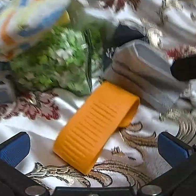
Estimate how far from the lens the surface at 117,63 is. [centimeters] 20.1 centimeters
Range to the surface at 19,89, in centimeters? 23.7 centimeters
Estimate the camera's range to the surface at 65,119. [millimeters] 216 millimeters
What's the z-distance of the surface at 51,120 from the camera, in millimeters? 215 millimeters
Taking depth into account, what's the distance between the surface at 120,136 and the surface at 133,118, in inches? 1.1 inches
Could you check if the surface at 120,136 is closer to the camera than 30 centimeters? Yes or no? yes
